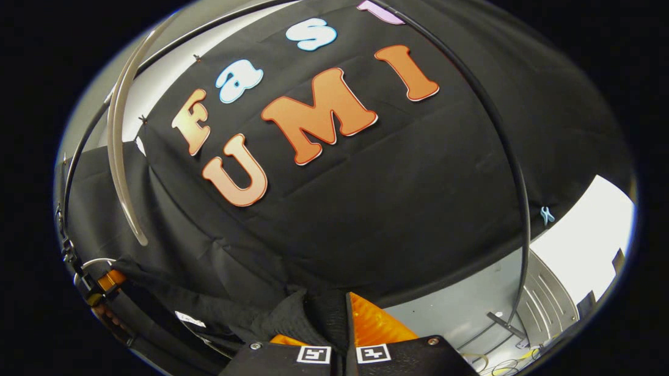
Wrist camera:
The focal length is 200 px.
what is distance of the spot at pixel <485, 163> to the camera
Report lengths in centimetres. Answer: It's roughly 72.6 centimetres from the lens.
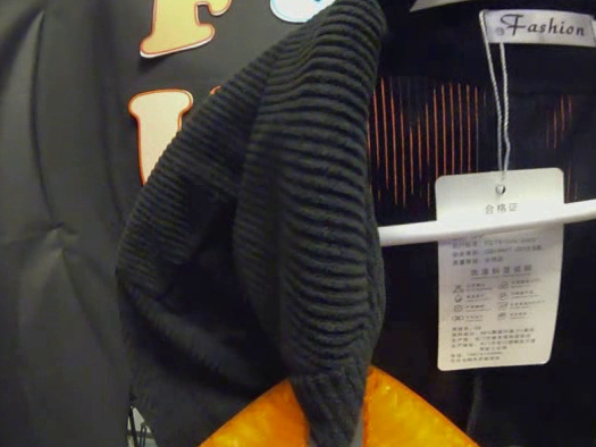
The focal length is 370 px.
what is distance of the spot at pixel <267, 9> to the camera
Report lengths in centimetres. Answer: It's roughly 73.9 centimetres from the lens.
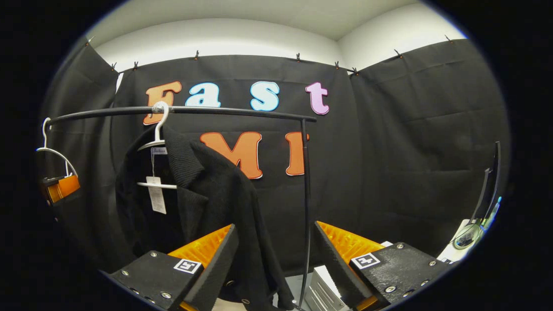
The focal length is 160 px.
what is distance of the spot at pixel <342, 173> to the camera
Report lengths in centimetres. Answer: It's roughly 117.4 centimetres from the lens.
